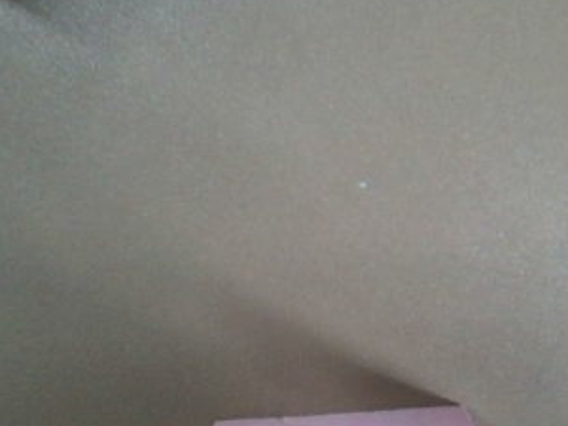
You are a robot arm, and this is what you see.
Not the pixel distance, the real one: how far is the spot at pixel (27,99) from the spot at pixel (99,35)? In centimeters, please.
2.2 centimeters
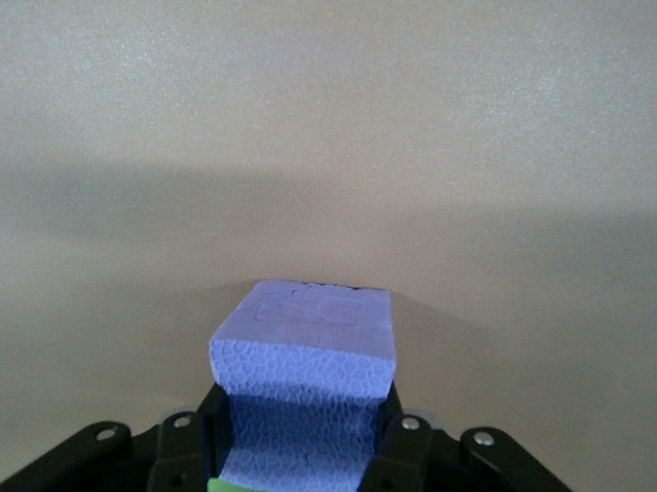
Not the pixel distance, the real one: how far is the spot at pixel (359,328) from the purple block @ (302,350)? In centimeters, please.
2.4 centimeters
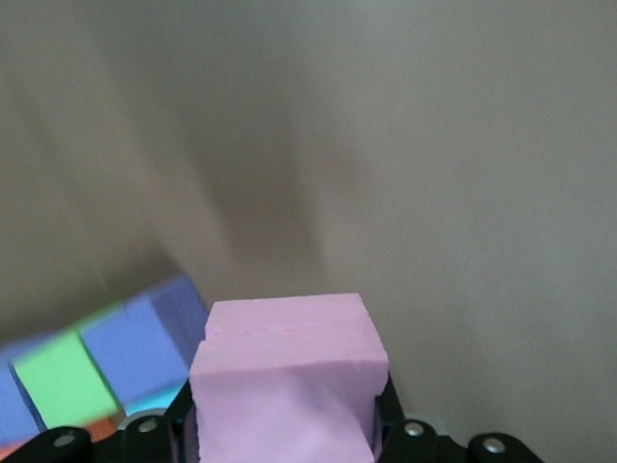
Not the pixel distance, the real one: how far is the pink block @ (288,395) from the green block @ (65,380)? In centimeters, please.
24.2 centimeters
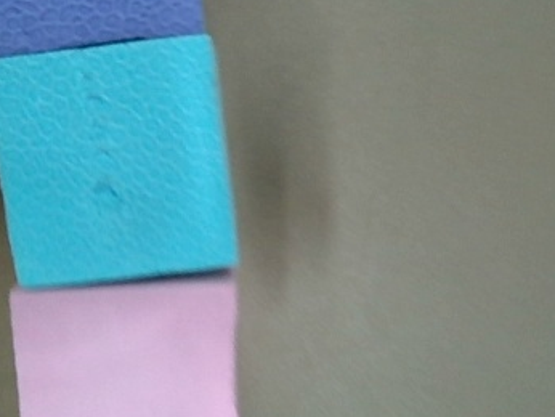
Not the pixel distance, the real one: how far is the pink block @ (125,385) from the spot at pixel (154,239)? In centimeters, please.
3.9 centimeters
